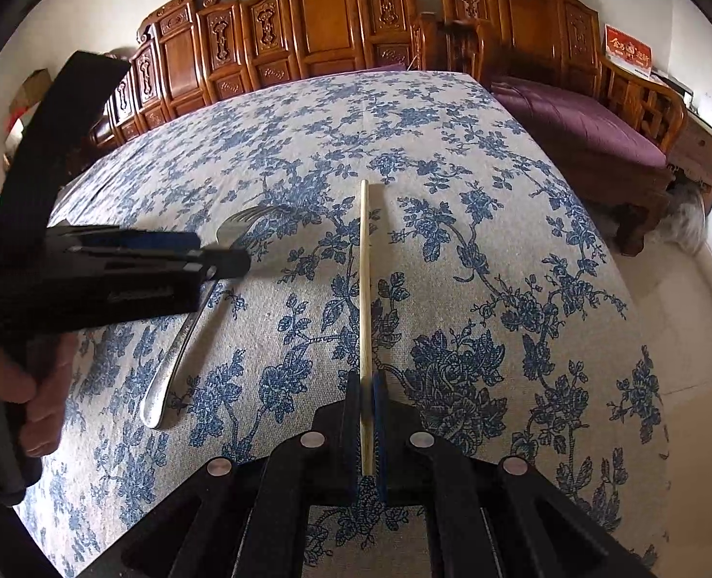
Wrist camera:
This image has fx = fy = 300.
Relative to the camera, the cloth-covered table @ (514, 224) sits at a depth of 0.177m.
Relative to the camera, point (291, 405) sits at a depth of 0.126m.
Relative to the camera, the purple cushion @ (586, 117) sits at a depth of 0.515m.
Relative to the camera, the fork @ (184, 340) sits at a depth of 0.156m.
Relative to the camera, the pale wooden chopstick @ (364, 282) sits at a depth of 0.156m.
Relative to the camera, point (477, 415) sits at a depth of 0.112m.
